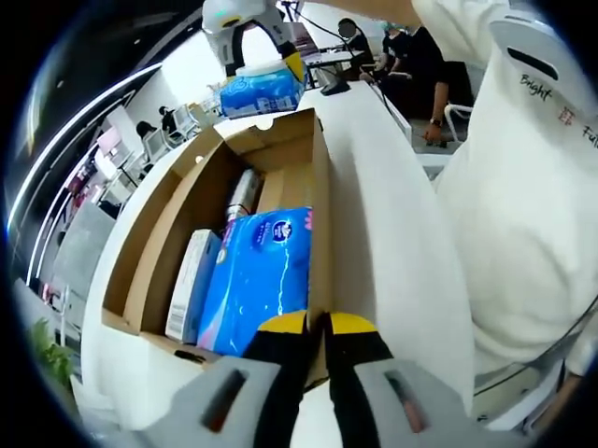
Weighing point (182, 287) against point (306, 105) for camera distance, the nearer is point (182, 287).
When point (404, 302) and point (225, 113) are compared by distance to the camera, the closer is point (404, 302).
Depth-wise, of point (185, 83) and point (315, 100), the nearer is point (315, 100).
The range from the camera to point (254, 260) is 6 in.
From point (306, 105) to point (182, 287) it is 22 in.
